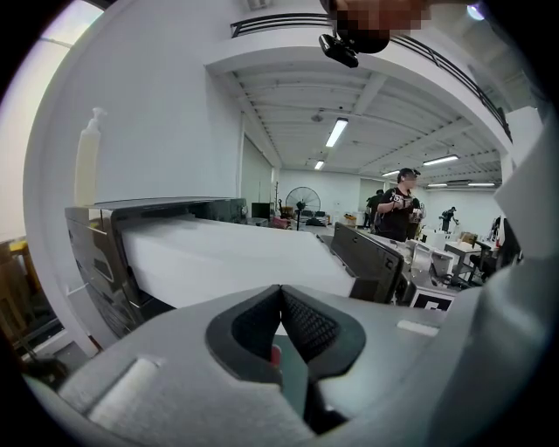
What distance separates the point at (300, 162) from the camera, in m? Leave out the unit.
4.61

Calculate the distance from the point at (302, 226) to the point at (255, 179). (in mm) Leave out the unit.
2867

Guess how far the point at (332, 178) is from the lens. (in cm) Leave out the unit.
488

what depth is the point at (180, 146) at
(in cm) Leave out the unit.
91

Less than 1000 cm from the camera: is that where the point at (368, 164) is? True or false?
True.

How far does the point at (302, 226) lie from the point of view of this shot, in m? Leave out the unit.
5.41

